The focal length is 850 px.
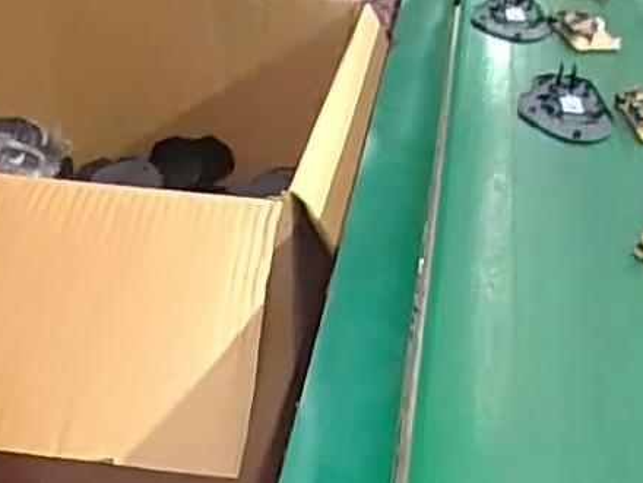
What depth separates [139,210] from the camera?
0.577 m

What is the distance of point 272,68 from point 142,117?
0.360 m

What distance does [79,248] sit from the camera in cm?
59.8

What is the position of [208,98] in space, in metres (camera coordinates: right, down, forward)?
(-0.144, -0.182, 1.097)

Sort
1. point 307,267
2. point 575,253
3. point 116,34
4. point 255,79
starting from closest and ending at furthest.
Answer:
point 575,253, point 307,267, point 255,79, point 116,34

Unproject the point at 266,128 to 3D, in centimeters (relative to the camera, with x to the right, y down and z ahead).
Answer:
(-6.3, -13.0, 98.5)

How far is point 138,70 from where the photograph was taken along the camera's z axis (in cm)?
116.1

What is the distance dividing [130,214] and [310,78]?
391mm

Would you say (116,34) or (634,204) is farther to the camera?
(116,34)

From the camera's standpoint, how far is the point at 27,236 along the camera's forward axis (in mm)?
596

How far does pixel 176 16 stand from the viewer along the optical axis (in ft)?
3.274

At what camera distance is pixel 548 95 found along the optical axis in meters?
0.723

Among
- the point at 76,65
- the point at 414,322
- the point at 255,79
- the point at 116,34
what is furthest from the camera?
the point at 76,65

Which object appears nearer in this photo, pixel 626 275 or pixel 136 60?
pixel 626 275

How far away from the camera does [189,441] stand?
50.7cm

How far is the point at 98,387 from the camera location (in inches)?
25.32

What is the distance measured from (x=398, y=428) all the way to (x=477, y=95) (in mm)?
367

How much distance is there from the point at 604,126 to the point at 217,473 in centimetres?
41.7

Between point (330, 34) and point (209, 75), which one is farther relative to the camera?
point (209, 75)

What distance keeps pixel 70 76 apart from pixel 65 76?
1.7 cm

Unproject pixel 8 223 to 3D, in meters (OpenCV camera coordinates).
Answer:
(-0.213, -0.012, 0.593)

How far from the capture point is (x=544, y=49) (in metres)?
0.850

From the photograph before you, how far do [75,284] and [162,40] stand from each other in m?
0.536
